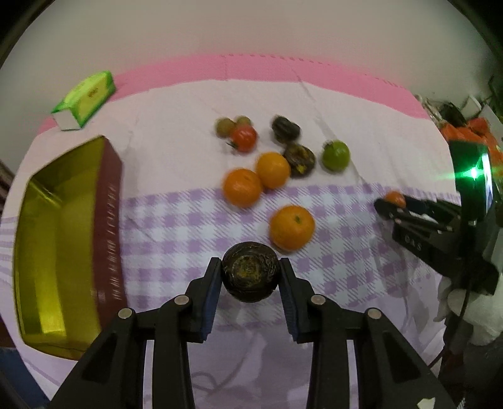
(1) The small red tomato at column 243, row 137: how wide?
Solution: I'd estimate 30 mm.
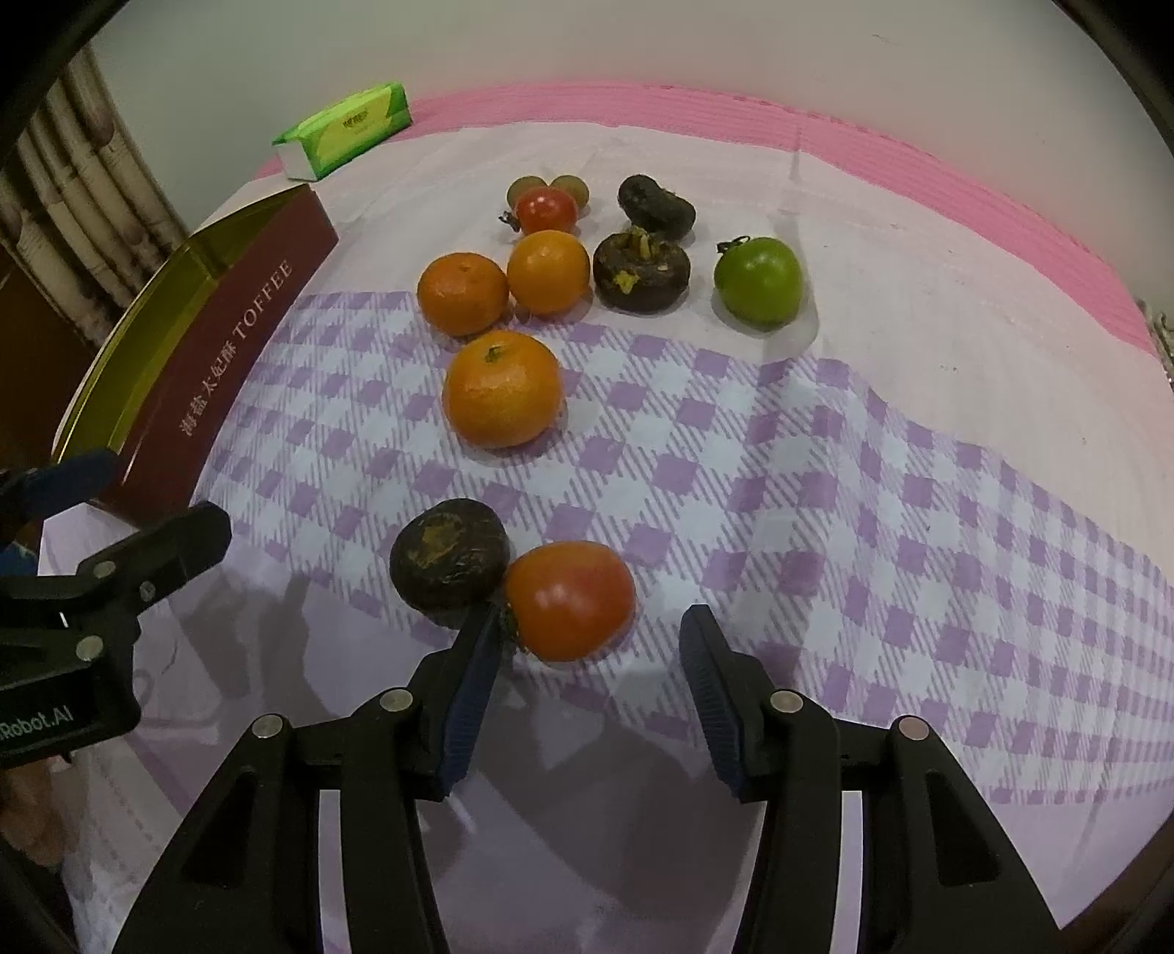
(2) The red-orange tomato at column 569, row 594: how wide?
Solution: I'd estimate 31 mm.
